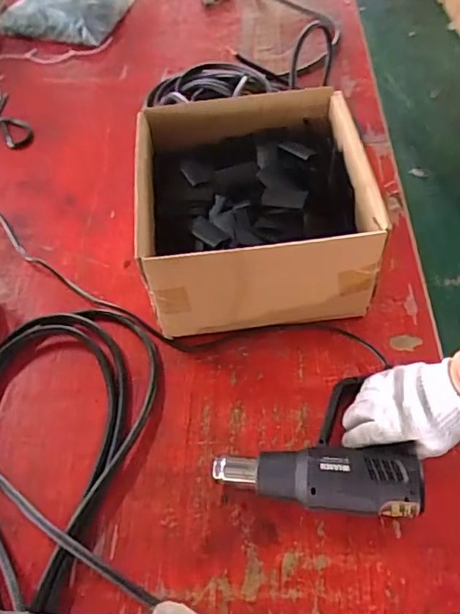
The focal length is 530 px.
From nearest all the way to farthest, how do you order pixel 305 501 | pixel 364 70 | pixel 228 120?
1. pixel 305 501
2. pixel 228 120
3. pixel 364 70

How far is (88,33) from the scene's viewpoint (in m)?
1.149

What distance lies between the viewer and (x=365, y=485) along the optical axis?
58.1cm

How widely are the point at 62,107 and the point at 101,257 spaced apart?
45.0 cm

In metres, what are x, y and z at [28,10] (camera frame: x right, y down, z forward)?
(-0.455, -0.669, 1.202)

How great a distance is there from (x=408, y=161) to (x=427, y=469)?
185.4cm

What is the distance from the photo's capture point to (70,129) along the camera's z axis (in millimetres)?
1110

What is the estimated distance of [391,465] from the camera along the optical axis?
0.583 m

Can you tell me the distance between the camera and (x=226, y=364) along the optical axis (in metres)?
0.758

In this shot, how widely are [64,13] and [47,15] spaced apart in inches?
1.81

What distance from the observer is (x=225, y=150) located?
844 millimetres

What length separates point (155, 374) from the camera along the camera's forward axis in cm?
74.3

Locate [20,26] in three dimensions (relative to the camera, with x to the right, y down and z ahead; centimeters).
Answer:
(-46.6, -62.6, 118.8)

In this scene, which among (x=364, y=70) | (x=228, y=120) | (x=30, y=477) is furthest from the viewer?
(x=364, y=70)

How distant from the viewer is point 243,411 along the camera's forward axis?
0.717 m

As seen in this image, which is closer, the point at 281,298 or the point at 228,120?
the point at 281,298

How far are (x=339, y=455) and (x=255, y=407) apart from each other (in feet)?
0.486

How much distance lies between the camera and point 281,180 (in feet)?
2.602

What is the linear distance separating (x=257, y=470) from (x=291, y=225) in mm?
340

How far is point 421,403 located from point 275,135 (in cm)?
47.3

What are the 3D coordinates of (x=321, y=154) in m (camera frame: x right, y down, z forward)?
(0.136, -0.228, 0.790)

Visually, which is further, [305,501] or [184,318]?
[184,318]
